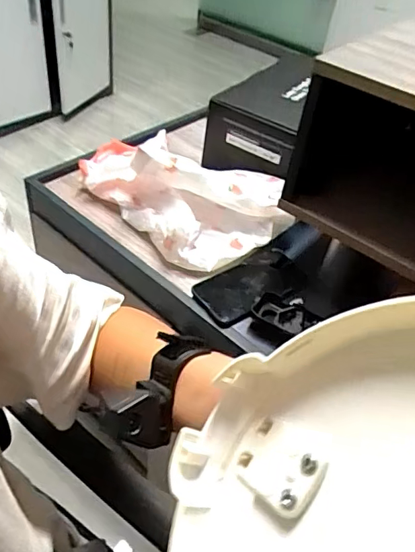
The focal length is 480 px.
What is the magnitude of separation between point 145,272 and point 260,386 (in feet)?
1.556

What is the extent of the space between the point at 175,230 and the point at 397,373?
19.80 inches

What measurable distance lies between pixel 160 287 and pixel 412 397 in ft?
1.615

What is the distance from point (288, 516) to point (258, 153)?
2.121ft

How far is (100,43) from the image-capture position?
6.870ft

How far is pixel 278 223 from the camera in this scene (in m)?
0.746

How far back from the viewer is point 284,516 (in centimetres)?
20.7

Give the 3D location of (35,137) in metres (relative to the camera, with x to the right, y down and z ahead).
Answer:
(-0.790, -0.637, 2.174)

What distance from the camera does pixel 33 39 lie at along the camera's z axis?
187.5cm

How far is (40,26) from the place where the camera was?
1.816 metres

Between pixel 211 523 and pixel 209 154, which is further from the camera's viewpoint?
pixel 209 154

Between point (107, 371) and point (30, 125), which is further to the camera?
point (30, 125)

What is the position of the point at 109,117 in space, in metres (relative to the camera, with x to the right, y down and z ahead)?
(-0.488, -0.792, 2.377)

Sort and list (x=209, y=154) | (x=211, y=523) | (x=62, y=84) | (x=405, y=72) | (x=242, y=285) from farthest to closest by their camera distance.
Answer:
(x=62, y=84), (x=209, y=154), (x=242, y=285), (x=405, y=72), (x=211, y=523)

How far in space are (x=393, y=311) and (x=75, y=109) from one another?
2.275 metres

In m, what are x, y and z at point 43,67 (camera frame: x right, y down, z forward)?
(-0.678, -0.863, 1.951)

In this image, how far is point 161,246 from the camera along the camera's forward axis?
2.377ft

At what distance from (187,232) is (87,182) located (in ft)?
0.780

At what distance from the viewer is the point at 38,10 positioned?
1.770 m

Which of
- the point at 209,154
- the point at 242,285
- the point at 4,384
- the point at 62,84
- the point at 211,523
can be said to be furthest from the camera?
the point at 62,84

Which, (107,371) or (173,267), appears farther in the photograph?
(173,267)

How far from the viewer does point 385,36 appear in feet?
1.890

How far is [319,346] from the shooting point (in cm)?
22.0
